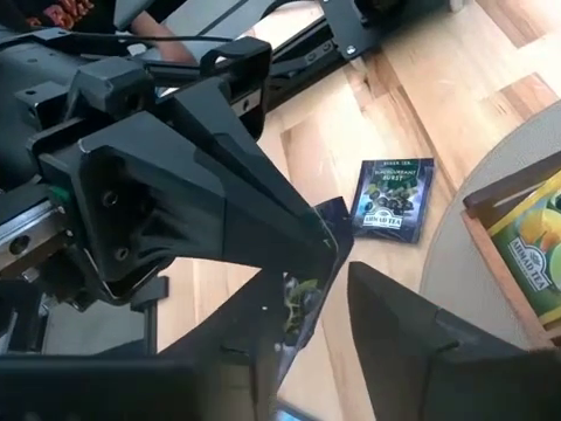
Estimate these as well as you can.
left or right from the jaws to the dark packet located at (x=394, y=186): right
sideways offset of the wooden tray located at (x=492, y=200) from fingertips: 11.3 cm right
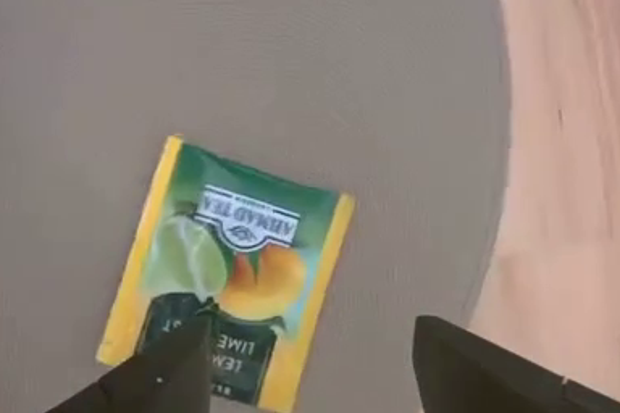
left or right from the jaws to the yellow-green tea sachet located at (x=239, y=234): left
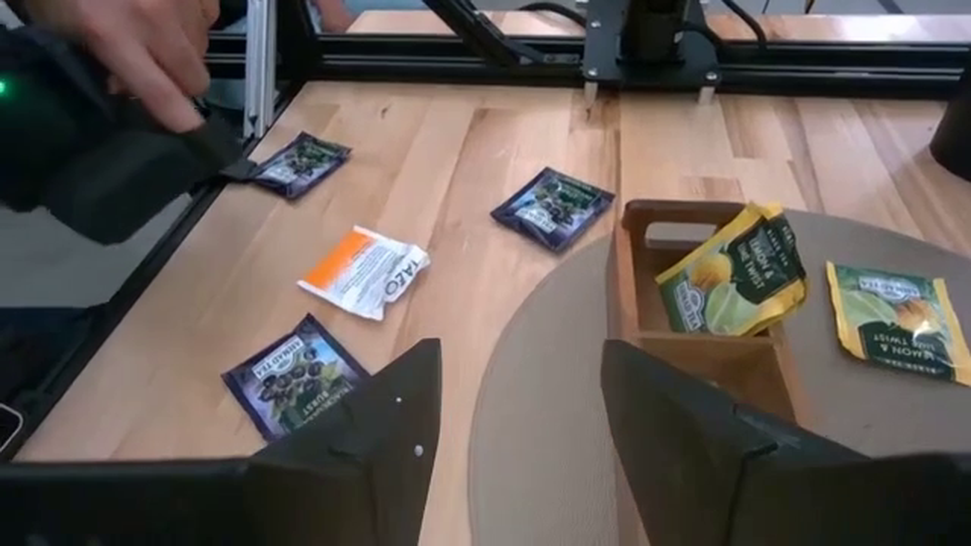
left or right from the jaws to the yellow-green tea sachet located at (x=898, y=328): right
